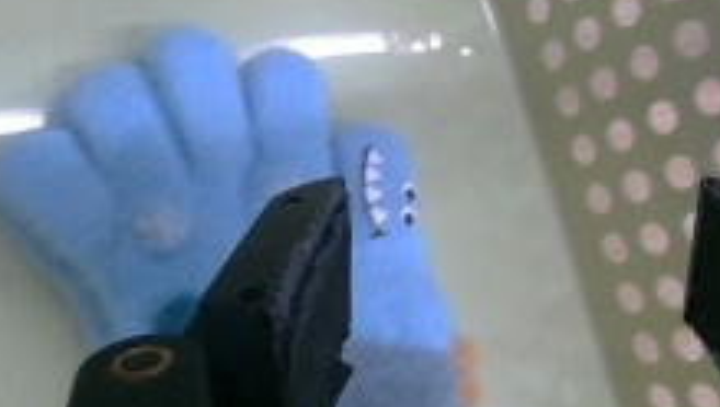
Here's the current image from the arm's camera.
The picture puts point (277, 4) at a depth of 203 mm.
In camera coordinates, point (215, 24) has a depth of 196 mm.
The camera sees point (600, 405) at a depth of 213 mm.
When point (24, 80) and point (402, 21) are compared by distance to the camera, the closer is point (24, 80).
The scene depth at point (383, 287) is 172 mm.
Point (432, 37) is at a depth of 218 mm.
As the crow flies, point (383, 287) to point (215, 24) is 84 mm.
